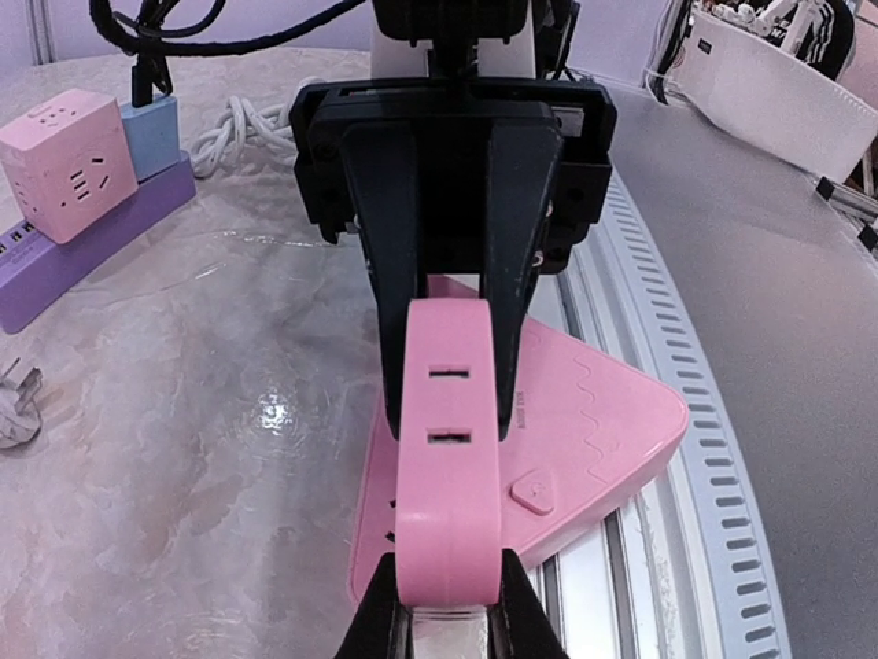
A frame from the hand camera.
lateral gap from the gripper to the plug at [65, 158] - Left 0.185 metres.
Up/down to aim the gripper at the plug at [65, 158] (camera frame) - Up.
